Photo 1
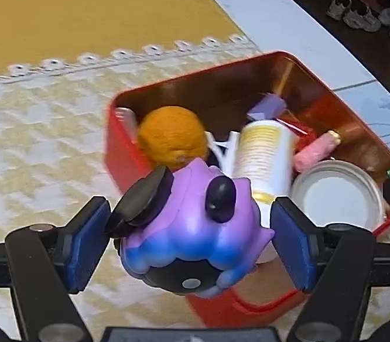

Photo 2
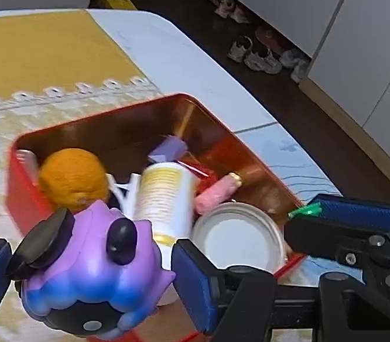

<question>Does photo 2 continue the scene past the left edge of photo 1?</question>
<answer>no</answer>
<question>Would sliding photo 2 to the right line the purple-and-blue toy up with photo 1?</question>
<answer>yes</answer>
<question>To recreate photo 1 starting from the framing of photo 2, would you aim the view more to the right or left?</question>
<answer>left</answer>
